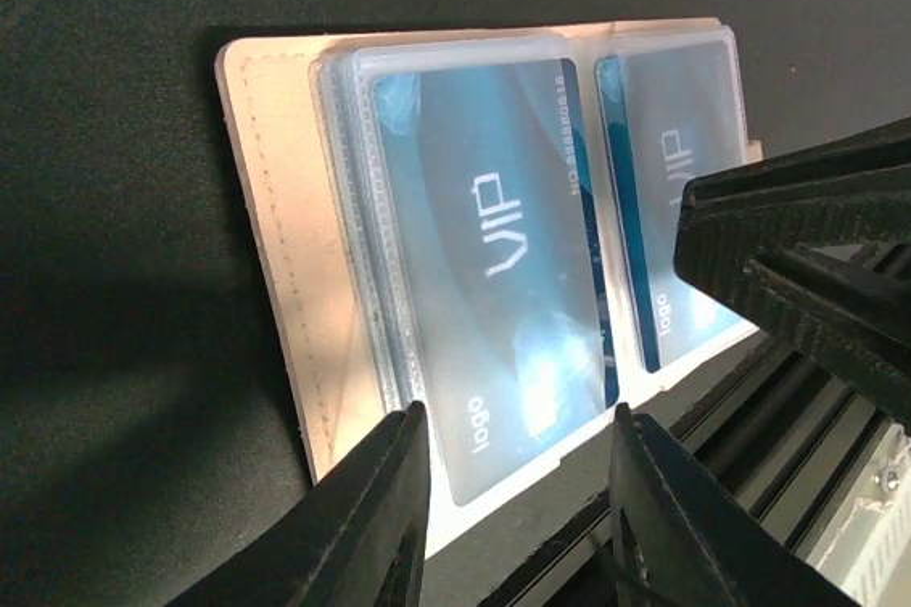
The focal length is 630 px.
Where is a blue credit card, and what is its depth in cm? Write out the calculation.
Location: (485, 148)
Endpoints: (467, 67), (519, 466)
Size in the image = sqrt((519 - 467)^2 + (466 - 67)^2) = 402 px
Actual size ≈ 8.8 cm
Distance from the camera = focal length * actual size / size in the image = 630 * 8.8 / 402 = 13.8 cm
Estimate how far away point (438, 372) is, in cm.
12.5
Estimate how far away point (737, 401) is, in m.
0.225
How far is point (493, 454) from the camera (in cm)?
13.6
